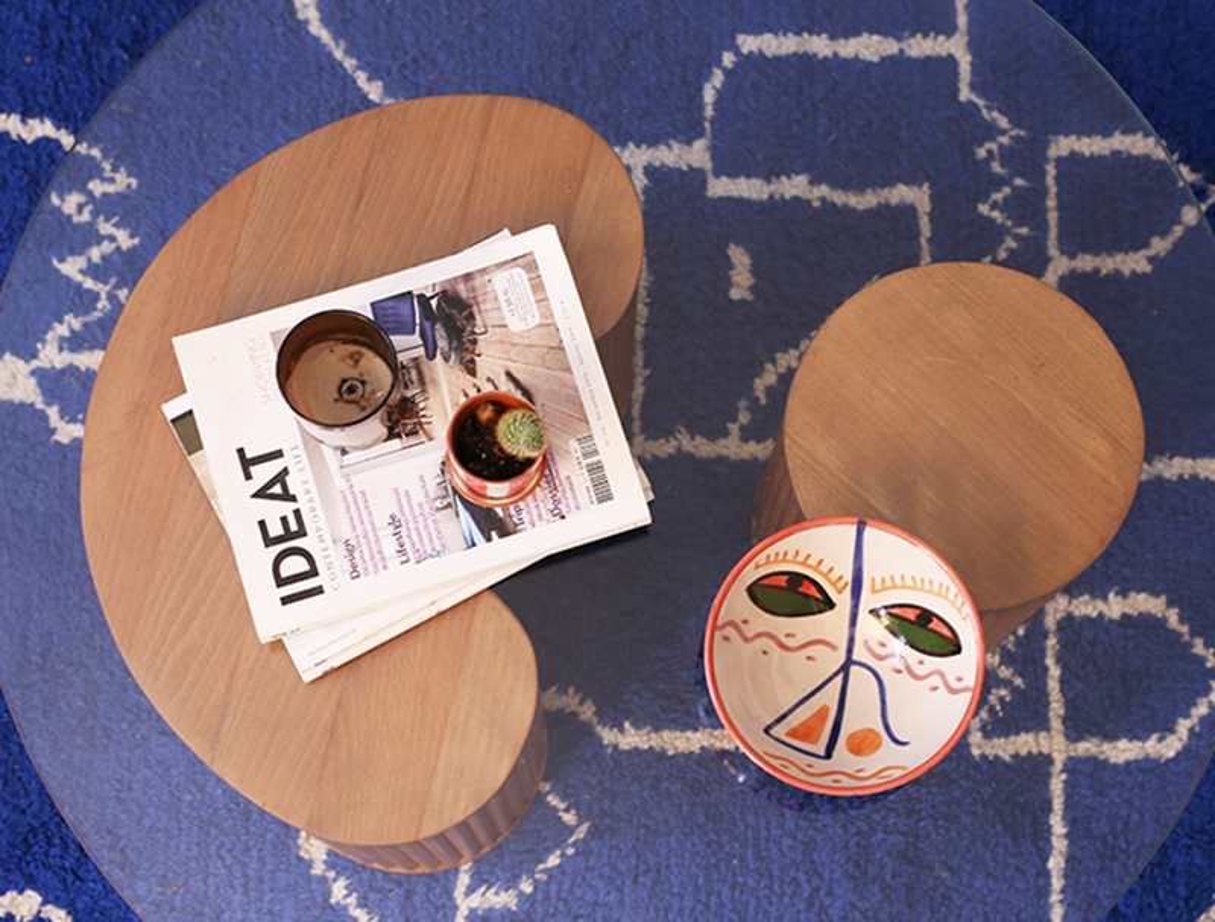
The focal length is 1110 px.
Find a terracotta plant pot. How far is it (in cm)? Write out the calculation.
Location: (471, 461)
Edges: (473, 397), (501, 505)
Size in pixels = √((501 − 473)² + (505 − 397)²) = 112 px
True size ≈ 7.3 cm
Depth = focal length × true size / size in pixels = 1110 × 7.3 / 112 = 72.3 cm
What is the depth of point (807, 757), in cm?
73.6
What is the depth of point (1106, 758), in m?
0.946
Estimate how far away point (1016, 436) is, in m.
0.791
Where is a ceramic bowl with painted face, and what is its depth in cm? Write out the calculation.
Location: (845, 655)
Edges: (726, 579), (963, 731)
Size in pixels = √((963 − 726)² + (731 − 579)²) = 282 px
True size ≈ 18.7 cm
Depth = focal length × true size / size in pixels = 1110 × 18.7 / 282 = 73.6 cm
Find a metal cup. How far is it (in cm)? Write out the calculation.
Location: (340, 378)
Edges: (318, 313), (365, 447)
Size in pixels = √((365 − 318)² + (447 − 313)²) = 142 px
True size ≈ 9.6 cm
Depth = focal length × true size / size in pixels = 1110 × 9.6 / 142 = 75.0 cm
